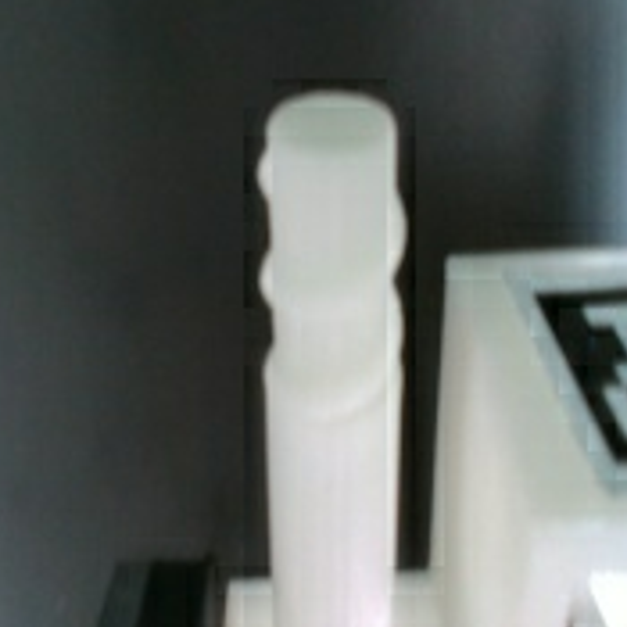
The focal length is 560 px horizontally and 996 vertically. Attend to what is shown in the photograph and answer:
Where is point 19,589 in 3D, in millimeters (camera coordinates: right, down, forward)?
(-67, 35, 129)

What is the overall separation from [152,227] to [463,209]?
0.059m

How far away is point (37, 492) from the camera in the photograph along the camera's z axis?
123mm

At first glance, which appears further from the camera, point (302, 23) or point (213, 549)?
point (213, 549)

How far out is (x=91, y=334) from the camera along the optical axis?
0.114 metres

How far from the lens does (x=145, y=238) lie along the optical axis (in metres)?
0.108

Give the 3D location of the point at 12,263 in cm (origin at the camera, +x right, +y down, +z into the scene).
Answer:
(-5.9, -0.6, 11.1)

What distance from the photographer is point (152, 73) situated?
0.101m

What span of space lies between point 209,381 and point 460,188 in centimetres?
5.4

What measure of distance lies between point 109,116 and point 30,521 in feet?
0.187

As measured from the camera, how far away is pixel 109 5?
0.099 m

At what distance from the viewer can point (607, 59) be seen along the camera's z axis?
0.099 metres

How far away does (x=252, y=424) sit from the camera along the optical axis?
0.117 meters

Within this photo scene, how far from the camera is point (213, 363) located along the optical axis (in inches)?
4.50

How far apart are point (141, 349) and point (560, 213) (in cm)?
8.2

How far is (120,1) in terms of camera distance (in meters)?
0.098

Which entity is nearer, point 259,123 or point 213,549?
point 259,123

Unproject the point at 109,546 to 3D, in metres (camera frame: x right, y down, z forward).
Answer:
(-0.045, 0.029, 0.126)

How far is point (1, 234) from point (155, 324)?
0.031 m

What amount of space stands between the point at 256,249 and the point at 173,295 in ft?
0.057
